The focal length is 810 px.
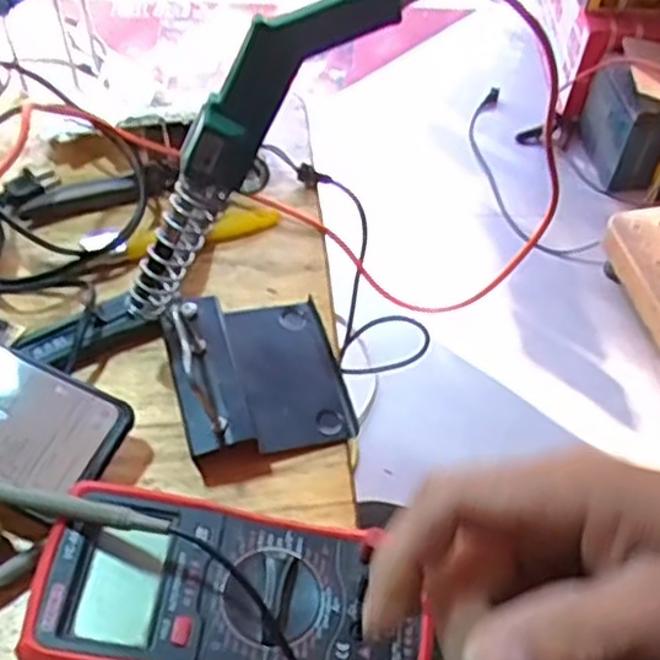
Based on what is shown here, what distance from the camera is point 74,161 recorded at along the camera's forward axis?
611 millimetres

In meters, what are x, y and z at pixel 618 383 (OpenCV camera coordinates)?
(0.426, 0.079, 1.186)

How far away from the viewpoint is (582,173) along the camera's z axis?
1430 mm

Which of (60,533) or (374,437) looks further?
(374,437)

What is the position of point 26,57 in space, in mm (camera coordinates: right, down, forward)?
(-512, -460, 1405)

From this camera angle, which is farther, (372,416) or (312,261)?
(372,416)

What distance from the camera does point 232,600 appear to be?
371mm

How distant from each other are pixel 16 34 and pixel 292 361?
112.5 cm

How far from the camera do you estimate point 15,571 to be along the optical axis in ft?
1.344

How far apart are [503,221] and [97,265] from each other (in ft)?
3.217

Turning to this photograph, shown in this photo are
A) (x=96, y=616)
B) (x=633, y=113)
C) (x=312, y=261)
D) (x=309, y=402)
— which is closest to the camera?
(x=96, y=616)

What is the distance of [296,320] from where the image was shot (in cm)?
52.8

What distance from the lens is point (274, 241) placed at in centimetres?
57.6

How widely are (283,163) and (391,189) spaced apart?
34.62 inches

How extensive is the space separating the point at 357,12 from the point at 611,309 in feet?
3.294

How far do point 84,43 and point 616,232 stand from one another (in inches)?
37.84

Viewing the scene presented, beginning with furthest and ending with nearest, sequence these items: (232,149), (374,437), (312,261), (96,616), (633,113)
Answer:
1. (633,113)
2. (374,437)
3. (312,261)
4. (232,149)
5. (96,616)

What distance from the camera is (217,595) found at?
0.370 metres

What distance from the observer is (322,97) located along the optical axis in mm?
1572

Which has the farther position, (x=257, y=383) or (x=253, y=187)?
(x=257, y=383)

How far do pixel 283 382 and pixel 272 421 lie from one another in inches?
1.15

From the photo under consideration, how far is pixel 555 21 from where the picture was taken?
5.031 feet

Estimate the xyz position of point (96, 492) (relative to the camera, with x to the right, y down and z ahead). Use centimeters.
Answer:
(-11.3, 7.8, 39.0)
